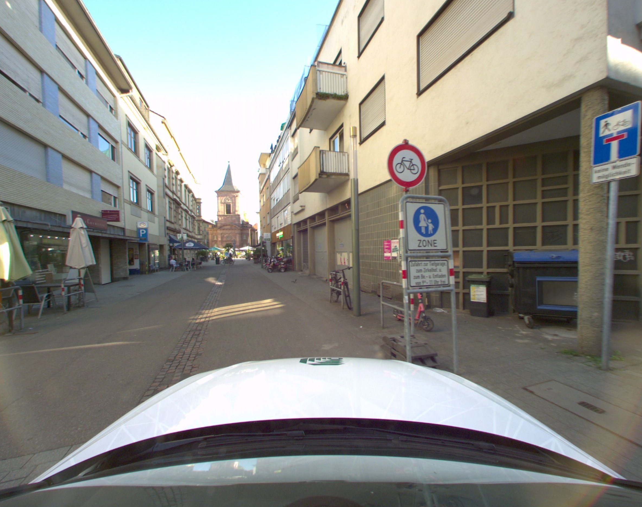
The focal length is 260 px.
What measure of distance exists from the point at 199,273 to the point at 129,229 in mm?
5581

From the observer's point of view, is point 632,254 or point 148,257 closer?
point 632,254

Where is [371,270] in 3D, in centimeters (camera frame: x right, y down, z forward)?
(179, 60, 938)

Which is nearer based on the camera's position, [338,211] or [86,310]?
[86,310]

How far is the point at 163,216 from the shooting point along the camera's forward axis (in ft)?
85.5

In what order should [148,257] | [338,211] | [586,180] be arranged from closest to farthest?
[586,180] → [338,211] → [148,257]

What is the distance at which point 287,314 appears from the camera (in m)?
6.74

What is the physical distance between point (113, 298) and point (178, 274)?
12.3 metres

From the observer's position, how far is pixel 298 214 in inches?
758

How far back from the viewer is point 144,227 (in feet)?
64.3

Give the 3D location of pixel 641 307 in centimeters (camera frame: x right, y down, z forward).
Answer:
(619, 103, 518)

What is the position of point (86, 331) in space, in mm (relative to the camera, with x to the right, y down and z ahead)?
(-4935, 1617, 5460)

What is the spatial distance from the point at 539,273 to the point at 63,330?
963cm

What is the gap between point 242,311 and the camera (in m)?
7.05

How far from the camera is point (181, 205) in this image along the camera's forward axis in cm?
3787

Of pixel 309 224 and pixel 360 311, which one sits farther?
pixel 309 224

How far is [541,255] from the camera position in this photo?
16.3 ft

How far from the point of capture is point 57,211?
10451 mm

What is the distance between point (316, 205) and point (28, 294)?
11.7m

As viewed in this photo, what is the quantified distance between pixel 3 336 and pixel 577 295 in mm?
10128

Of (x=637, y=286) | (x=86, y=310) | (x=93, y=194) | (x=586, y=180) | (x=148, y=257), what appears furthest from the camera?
(x=148, y=257)

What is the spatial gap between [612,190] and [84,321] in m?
11.8

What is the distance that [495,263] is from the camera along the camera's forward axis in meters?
6.21
